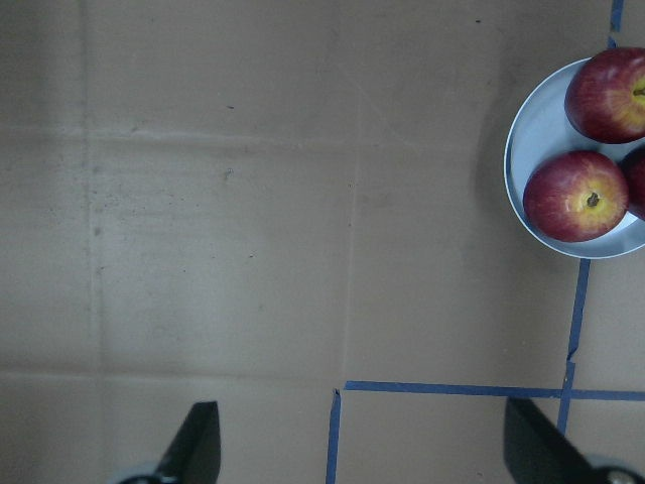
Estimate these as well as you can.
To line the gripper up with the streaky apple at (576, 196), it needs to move 0.194 m right.
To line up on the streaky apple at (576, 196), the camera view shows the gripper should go up.
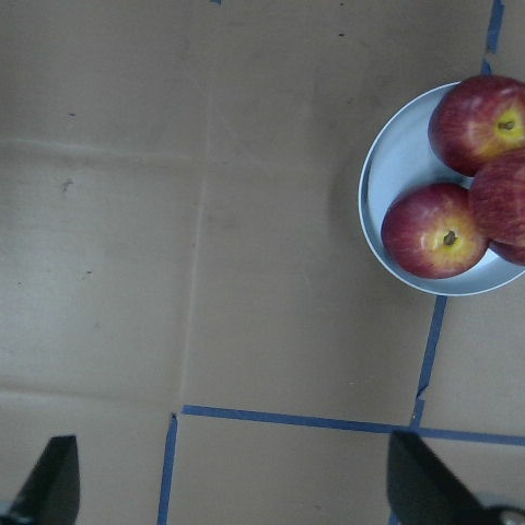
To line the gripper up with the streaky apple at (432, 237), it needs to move 0.173 m right.
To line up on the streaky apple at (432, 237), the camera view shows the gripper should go up.
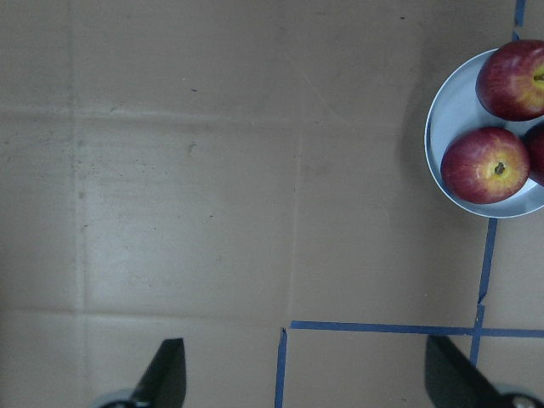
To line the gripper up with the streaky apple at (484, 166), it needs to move 0.193 m right.
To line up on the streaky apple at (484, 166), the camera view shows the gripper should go up.
